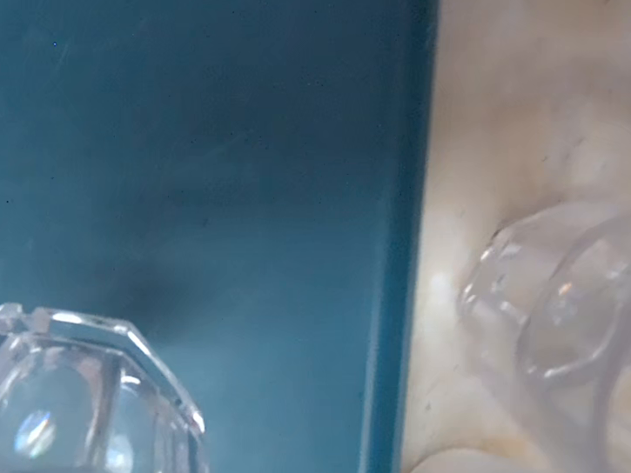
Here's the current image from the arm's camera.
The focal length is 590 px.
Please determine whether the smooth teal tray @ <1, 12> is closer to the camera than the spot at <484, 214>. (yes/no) Yes.
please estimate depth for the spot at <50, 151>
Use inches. I'd say 7.2 inches.
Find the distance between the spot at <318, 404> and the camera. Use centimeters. That's 20.7 centimeters.
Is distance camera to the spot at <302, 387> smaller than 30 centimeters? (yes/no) Yes.
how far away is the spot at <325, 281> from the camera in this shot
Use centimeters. The camera is 20.4 centimeters from the spot at <325, 281>.
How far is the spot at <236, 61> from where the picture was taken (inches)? Around 7.5 inches.
